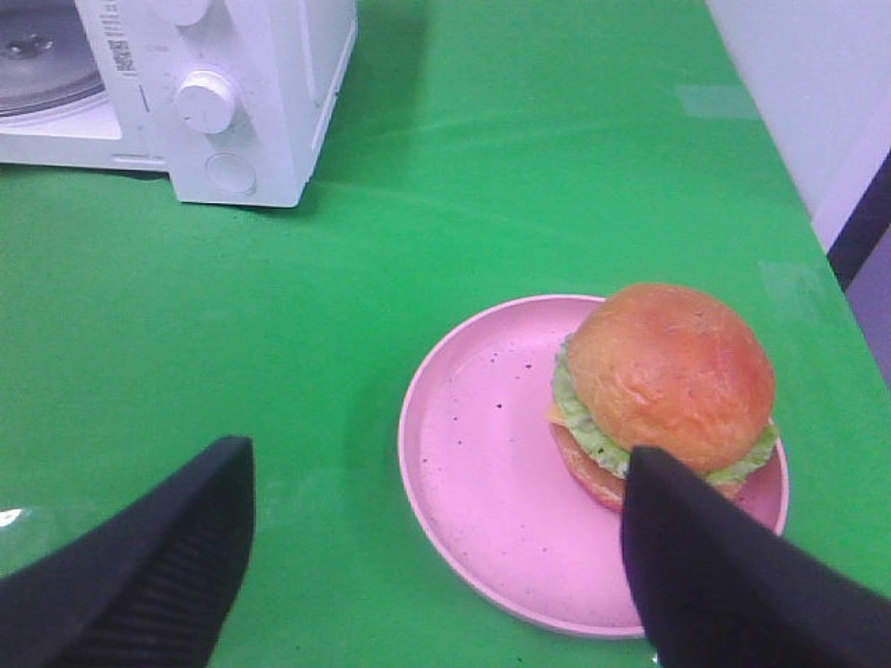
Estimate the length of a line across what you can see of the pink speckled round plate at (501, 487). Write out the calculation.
Physical span ≈ 18.7 cm
Edges: (492, 308), (530, 620)
Apparent span = sqrt((530 - 492)^2 + (620 - 308)^2) = 314 px
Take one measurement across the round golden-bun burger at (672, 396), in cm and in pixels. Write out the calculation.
Physical span ≈ 10.7 cm
Edges: (551, 401), (775, 392)
Apparent span = sqrt((775 - 551)^2 + (401 - 392)^2) = 224 px
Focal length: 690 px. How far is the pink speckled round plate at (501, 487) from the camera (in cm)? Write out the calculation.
Distance from the camera = focal length * physical span / apparent span = 690 * 18.7 / 314 = 41.1 cm
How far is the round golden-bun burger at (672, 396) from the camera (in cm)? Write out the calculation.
Distance from the camera = focal length * physical span / apparent span = 690 * 10.7 / 224 = 33.0 cm
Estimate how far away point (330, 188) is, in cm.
56.4
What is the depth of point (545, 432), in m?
0.419
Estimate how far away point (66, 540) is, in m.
0.375
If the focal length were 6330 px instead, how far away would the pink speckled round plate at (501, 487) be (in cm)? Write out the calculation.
Distance from the camera = focal length * physical span / apparent span = 6330 * 18.7 / 314 = 377.0 cm
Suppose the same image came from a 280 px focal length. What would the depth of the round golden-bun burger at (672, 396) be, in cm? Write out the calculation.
Distance from the camera = focal length * physical span / apparent span = 280 * 10.7 / 224 = 13.4 cm
